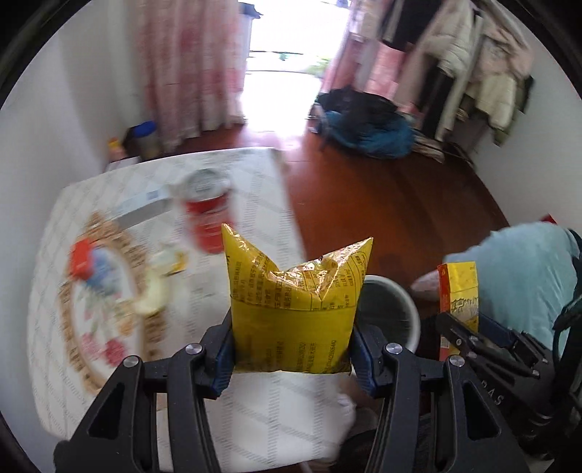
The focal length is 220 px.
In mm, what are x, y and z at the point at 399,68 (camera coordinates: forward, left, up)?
(967, -687, 1150)

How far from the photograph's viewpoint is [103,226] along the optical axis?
0.303 metres

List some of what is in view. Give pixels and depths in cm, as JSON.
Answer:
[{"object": "table", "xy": [226, 411], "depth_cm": 21.2}, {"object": "yellow snack bag", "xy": [291, 309], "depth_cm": 8.1}, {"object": "red can", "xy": [206, 218], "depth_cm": 24.2}]

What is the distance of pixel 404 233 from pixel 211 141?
114.8cm

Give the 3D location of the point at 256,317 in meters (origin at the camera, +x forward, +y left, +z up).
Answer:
(0.083, 0.014, -0.028)

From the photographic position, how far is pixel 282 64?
1960mm

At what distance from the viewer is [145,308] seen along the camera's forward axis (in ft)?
0.806

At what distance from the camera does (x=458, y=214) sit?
3.752 ft

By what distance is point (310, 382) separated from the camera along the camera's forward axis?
0.811 feet

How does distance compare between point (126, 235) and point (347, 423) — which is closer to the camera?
point (347, 423)

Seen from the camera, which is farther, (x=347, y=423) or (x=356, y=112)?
(x=356, y=112)

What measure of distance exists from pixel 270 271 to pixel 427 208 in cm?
131.5

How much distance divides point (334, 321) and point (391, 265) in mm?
896

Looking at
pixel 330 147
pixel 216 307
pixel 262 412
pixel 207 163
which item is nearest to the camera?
pixel 262 412

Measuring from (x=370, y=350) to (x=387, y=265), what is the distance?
0.883 meters

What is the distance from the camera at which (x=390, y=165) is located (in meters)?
1.244

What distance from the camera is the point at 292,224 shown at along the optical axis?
1.203 ft

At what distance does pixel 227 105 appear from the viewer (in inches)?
41.82
